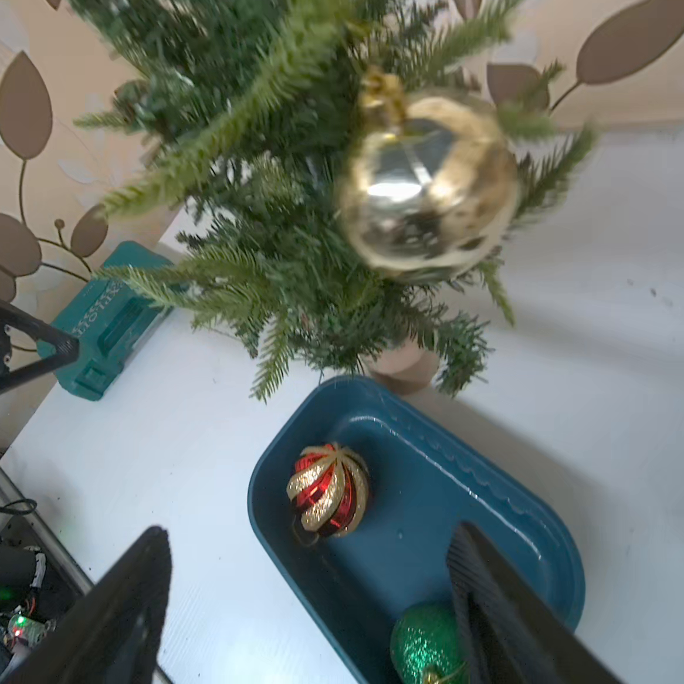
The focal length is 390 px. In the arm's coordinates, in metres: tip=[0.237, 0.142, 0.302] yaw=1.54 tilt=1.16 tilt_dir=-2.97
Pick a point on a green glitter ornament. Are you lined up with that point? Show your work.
Green glitter ornament: at (422, 644)
Spot straight below the gripper: (458, 622)
Offset right in the image ≈ -0.024 m
Offset up in the image ≈ -0.013 m
Image right, in the arm's axes = (cos(yaw), sin(yaw)) = (cos(1.54), sin(1.54)) = (0.031, 1.000)
Image up, in the arm's axes = (-sin(yaw), cos(yaw)) = (-1.000, 0.031)
Move = offset right × image right + offset up × image up = -0.024 × (0.031, 1.000) + (-0.013) × (-1.000, 0.031) = (0.012, -0.024) m
New position = tip + move = (0.237, 0.142) + (0.012, -0.024) = (0.249, 0.118) m
Distance to move = √(0.012² + (-0.024)²) = 0.027 m
Lined up (within 0.02 m)? 0.027 ≥ 0.02, so no
